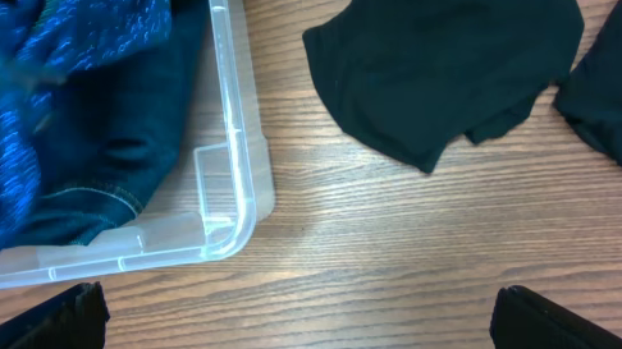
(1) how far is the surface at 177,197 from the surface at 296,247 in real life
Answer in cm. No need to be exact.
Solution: Around 12 cm, point to point.
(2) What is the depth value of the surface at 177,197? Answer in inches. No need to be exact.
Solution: Approximately 15 in.
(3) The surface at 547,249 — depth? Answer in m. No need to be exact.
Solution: I'd say 0.34 m.
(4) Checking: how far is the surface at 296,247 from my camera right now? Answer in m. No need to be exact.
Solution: Depth: 0.37 m.
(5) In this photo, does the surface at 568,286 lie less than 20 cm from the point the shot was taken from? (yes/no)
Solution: No
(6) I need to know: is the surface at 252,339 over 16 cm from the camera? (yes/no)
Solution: Yes
